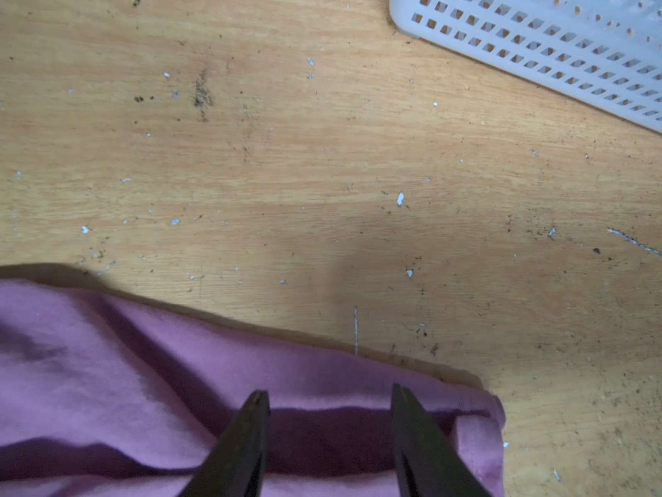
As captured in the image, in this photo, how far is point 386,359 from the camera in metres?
0.164

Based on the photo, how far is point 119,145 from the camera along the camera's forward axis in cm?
15.8

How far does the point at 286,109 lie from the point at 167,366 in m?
0.157

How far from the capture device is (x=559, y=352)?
18.4 cm

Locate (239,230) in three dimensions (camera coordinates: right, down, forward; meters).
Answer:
(-0.054, -0.010, 0.161)

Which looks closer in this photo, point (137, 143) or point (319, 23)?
point (137, 143)

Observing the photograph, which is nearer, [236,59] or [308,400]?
[308,400]

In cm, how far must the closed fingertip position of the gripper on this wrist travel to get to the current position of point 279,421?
6.5

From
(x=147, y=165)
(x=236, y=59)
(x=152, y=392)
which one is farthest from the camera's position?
(x=236, y=59)

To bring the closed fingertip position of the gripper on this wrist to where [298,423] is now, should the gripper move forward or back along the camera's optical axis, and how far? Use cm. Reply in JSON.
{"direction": "forward", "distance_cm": 5.1}

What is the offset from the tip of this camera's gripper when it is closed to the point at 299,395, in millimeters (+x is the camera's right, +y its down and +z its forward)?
(-14, 23, 52)

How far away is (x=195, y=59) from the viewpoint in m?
0.176

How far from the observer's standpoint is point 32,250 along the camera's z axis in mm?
140

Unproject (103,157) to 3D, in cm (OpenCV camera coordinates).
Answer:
(-13.2, -4.9, 15.5)

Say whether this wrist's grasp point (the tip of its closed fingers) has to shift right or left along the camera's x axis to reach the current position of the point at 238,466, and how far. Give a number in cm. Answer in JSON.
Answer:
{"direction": "left", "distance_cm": 1.8}

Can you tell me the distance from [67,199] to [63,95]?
61 mm

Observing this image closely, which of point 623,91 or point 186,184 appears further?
point 623,91

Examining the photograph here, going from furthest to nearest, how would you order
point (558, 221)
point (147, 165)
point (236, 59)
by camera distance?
1. point (558, 221)
2. point (236, 59)
3. point (147, 165)

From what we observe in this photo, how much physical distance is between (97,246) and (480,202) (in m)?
0.236

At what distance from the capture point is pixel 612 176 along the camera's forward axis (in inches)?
8.56

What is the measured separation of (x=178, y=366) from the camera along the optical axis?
0.140 metres

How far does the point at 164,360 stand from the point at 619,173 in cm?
33.2

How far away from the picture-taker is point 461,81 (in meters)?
0.209

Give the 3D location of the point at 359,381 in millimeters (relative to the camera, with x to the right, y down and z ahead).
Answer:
(16, 67, 153)

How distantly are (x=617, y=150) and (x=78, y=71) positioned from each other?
380mm

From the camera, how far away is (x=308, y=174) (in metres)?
0.175

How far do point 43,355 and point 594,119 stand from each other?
1.245 ft
